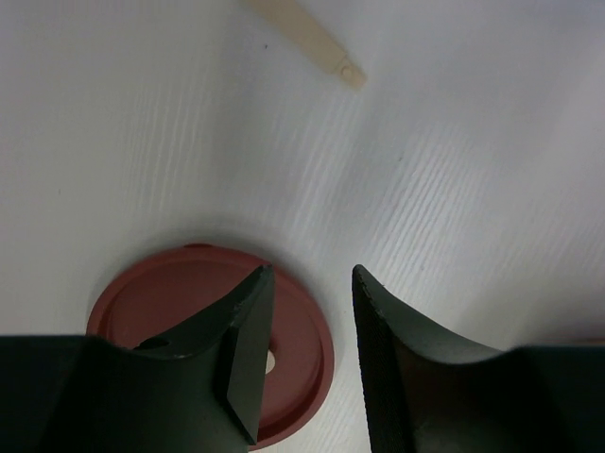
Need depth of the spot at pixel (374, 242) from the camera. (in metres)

around 0.209m

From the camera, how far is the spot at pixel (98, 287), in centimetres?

around 21.1cm

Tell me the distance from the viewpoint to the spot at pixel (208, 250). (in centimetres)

around 20.0cm

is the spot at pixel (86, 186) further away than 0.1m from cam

yes

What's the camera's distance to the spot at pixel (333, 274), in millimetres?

around 214mm

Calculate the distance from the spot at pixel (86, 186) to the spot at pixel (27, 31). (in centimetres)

around 7.3cm

